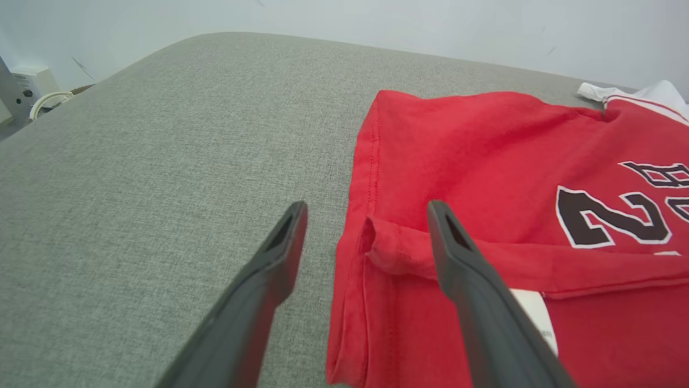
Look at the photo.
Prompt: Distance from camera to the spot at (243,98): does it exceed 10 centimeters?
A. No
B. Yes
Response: B

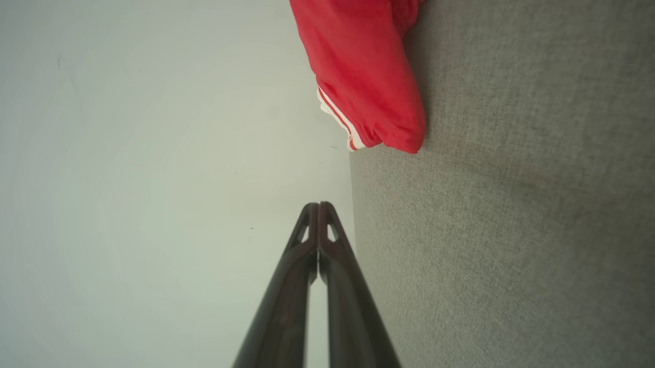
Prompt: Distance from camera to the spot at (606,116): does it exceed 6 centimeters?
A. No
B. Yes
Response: B

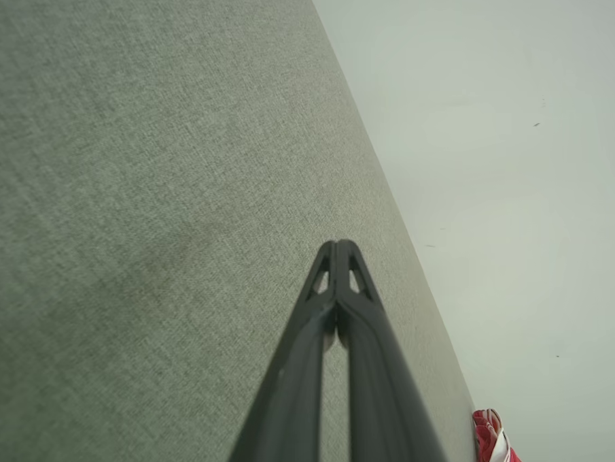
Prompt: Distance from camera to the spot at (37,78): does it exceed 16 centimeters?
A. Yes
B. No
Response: B

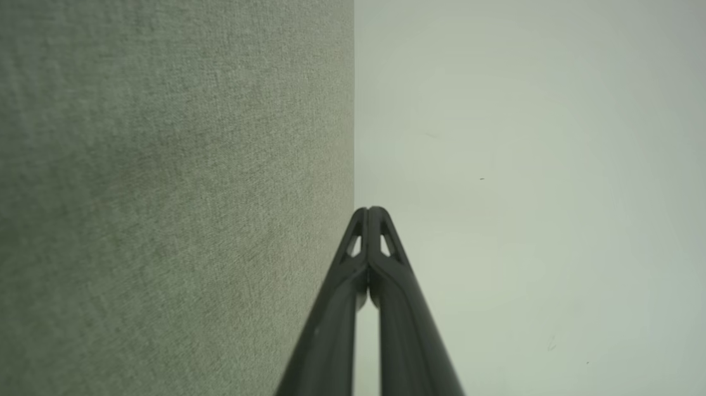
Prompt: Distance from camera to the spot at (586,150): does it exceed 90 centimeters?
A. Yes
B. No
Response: B

